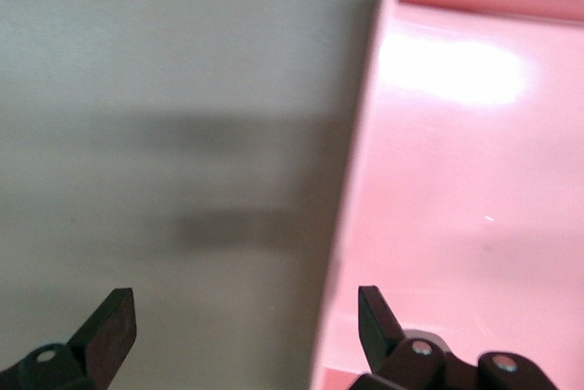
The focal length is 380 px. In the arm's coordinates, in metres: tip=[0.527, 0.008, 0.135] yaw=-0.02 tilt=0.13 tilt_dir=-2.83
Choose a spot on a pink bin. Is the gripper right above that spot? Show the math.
Pink bin: at (462, 212)
Where the gripper would land: (277, 203)
Error right in the picture ≈ 0.141 m
Error up in the picture ≈ -0.004 m
Picture right, in the arm's axes = (cos(yaw), sin(yaw)) = (cos(-0.02), sin(-0.02)) = (1.000, -0.020)
Picture up, in the arm's axes = (-sin(yaw), cos(yaw)) = (0.020, 1.000)
Move = error right × picture right + error up × picture up = 0.141 × (1.000, -0.020) + (-0.004) × (0.020, 1.000) = (0.141, -0.007) m
Goal = tip + move = (0.527, 0.008) + (0.141, -0.007) = (0.668, 0.001) m
Distance to move = √(0.141² + (-0.007)²) = 0.141 m
Lined up (within 0.02 m)? 0.141 ≥ 0.02, so no
